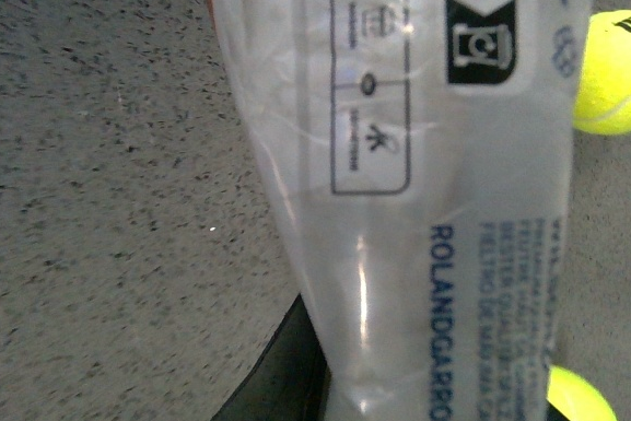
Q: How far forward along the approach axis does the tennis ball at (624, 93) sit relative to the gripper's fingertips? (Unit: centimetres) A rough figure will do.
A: Roughly 14 centimetres.
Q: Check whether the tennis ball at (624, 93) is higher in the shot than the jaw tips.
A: Yes.
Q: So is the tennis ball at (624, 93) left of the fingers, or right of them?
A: Right.
